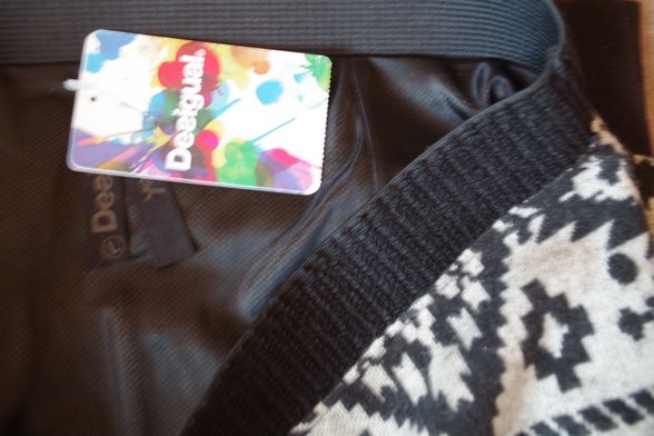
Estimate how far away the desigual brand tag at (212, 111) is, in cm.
22.7
